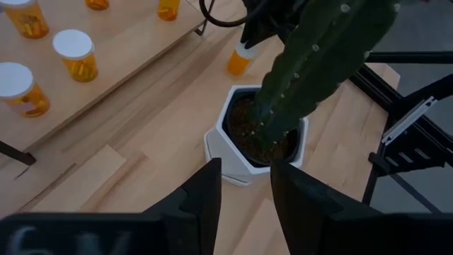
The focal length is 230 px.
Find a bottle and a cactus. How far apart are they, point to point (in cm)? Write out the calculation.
Bottle: at (73, 42), depth ≈ 29.9 cm
Cactus: at (343, 25), depth ≈ 16.0 cm
Offset in the image plane ≈ 28.8 cm
Depth offset = 29.9 − 16.0 = 13.9 cm
Straight-line distance = √(offset in the image plane² + depth offset²) = √(28.8² + 13.9²) = 32.0 cm
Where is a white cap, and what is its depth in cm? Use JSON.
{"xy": [16, 80], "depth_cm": 26.0}
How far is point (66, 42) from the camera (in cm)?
29.6
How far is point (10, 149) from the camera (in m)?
0.269
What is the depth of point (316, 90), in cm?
20.9
